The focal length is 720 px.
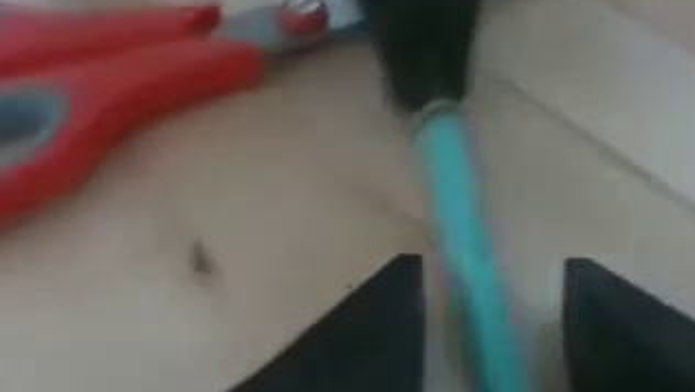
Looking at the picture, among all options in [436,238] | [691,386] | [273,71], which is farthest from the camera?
[273,71]

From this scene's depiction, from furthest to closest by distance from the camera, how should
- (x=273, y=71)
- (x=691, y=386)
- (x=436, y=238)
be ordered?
1. (x=273, y=71)
2. (x=436, y=238)
3. (x=691, y=386)

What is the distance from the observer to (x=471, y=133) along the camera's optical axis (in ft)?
0.41

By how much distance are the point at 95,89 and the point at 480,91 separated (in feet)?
0.23

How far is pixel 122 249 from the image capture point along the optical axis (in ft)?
0.36

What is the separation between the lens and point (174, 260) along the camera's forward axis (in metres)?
0.11

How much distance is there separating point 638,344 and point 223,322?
0.181ft

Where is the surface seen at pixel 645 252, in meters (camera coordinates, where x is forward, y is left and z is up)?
(0.109, -0.047, -0.009)

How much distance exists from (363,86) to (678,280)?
67 millimetres

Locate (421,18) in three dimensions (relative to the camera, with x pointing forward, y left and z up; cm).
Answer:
(12.6, -1.3, 3.2)

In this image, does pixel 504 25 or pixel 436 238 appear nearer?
pixel 436 238

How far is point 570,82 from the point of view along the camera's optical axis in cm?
13.9

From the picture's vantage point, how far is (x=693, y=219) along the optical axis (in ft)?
0.37

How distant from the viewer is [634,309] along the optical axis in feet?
0.27

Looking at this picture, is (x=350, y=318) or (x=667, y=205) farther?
(x=667, y=205)

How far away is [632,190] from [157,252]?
0.08 metres

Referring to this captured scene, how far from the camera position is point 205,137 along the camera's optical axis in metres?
0.13

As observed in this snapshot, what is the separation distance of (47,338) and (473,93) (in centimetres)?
8.2

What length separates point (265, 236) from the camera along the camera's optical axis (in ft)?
0.37

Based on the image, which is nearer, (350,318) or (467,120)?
(350,318)

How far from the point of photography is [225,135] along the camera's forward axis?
127 millimetres

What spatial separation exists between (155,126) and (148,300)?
0.125 feet

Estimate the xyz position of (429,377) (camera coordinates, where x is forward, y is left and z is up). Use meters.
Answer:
(0.098, -0.011, -0.025)
